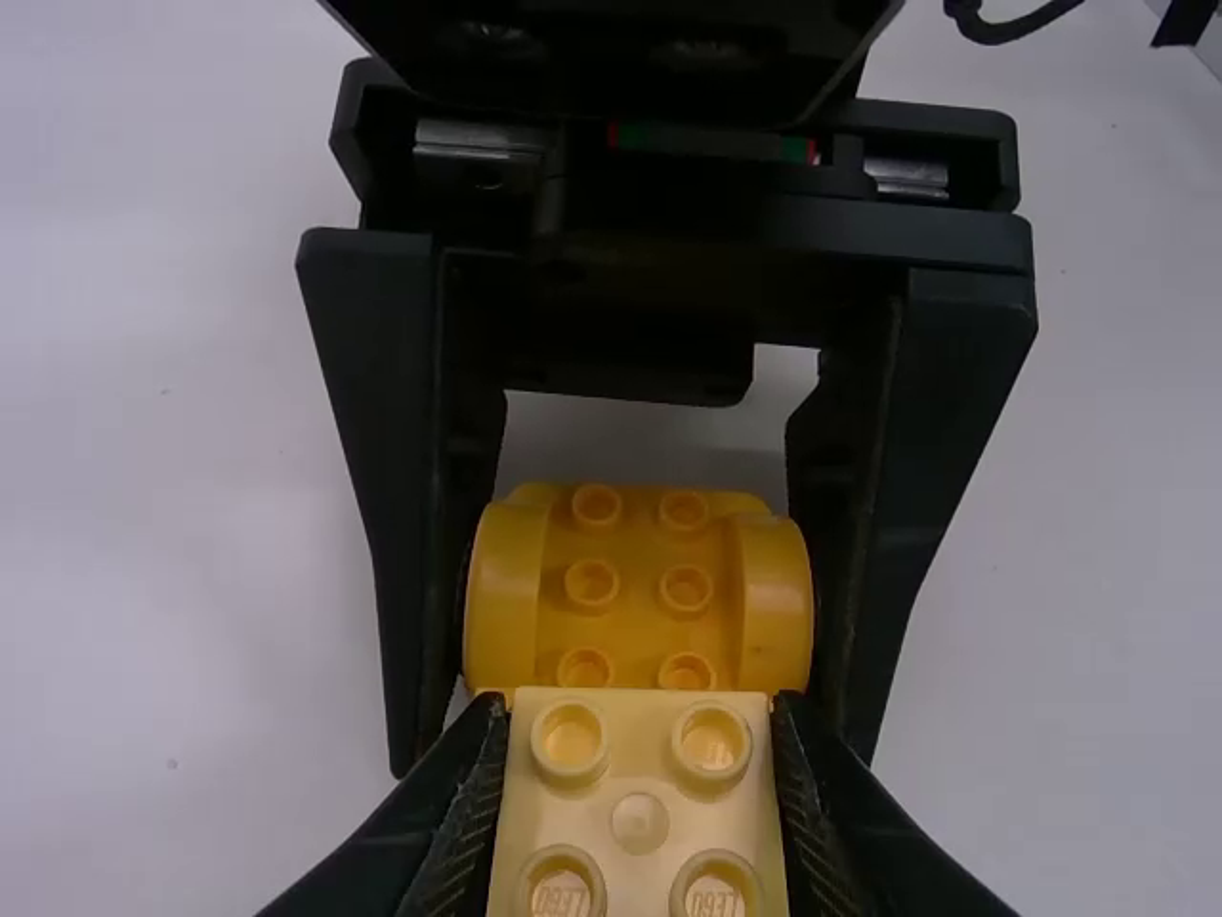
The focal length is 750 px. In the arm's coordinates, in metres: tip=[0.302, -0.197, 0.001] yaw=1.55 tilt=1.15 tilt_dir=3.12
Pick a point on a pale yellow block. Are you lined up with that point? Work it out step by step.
Pale yellow block: at (640, 826)
Spot straight below the gripper: (631, 736)
Gap right in the image ≈ 0.001 m
Gap up in the image ≈ -0.011 m
Image right, in the arm's axes = (cos(yaw), sin(yaw)) = (cos(1.55), sin(1.55)) = (0.021, 1.000)
Image up, in the arm's axes = (-sin(yaw), cos(yaw)) = (-1.000, 0.021)
Move = gap right × image right + gap up × image up = 0.001 × (0.021, 1.000) + (-0.011) × (-1.000, 0.021) = (0.011, 0.001) m
New position = tip + move = (0.302, -0.197) + (0.011, 0.001) = (0.313, -0.196) m
Distance to move = √(0.011² + 0.001²) = 0.011 m
Lined up (within 0.02 m)? 0.011 < 0.02, so yes
